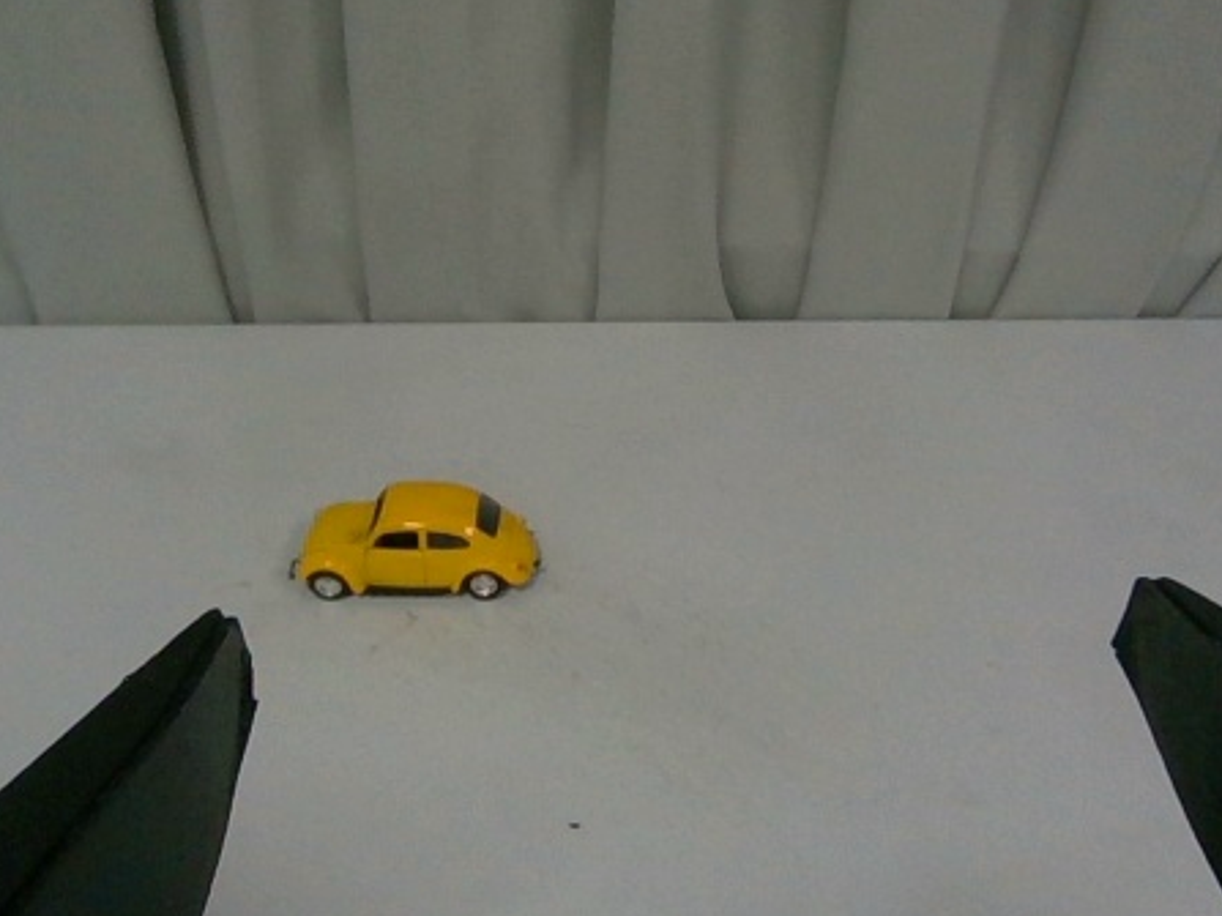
what length is the toy at (425,537)
Answer in m. Answer in a sentence.
=> In real life, the toy at (425,537) is about 0.100 m long.
To grasp the toy at (425,537), what opening width is needed in m? Answer in a sentence.
=> The width of the toy at (425,537) is 0.047 m.
